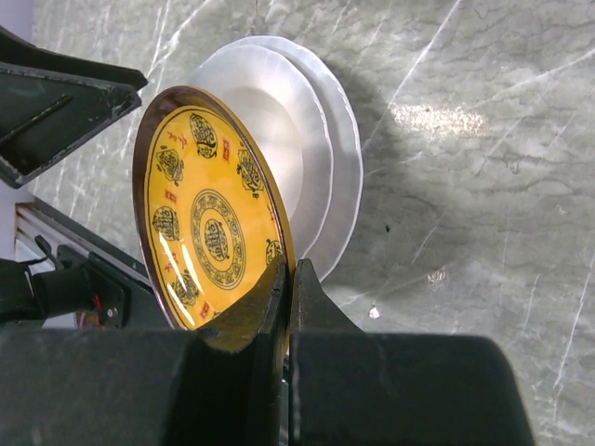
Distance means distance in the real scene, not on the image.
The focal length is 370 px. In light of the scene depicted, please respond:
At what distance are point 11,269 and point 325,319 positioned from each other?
0.50 meters

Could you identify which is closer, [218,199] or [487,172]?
[218,199]

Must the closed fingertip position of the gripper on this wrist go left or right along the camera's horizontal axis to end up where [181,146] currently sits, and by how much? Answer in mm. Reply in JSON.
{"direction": "left", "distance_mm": 61}

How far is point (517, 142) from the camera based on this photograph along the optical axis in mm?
213

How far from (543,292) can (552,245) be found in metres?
0.03

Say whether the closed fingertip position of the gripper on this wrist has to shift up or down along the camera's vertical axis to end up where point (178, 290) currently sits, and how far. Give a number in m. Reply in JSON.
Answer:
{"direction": "down", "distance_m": 0.026}

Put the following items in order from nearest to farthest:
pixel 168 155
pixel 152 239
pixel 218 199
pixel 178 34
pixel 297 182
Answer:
pixel 218 199 → pixel 168 155 → pixel 152 239 → pixel 297 182 → pixel 178 34

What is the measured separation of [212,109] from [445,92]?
15.5 centimetres

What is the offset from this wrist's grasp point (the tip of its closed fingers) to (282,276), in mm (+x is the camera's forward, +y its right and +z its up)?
(-31, -2, 1)

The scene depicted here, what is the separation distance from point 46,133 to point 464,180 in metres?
0.25

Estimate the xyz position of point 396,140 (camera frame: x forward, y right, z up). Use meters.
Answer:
(0.254, 0.064, 0.056)

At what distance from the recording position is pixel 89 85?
0.21m

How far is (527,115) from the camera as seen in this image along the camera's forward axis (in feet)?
0.68

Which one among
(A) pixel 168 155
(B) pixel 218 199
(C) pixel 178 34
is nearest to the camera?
(B) pixel 218 199

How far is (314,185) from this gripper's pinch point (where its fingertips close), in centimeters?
10.1

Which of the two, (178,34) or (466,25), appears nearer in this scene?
(466,25)

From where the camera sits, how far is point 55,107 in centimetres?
20.6

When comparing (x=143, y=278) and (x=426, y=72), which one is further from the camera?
(x=143, y=278)

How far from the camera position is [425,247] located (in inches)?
9.76

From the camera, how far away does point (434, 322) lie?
24.7 centimetres

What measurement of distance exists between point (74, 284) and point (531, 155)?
53.5 cm

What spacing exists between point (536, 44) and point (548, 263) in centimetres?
12.5

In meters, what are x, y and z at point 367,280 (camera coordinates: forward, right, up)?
(0.274, 0.047, -0.044)

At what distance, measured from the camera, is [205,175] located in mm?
191

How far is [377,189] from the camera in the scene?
0.869ft

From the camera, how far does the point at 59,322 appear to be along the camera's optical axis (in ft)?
1.81

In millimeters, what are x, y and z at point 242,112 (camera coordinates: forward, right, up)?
(305, -52, 91)
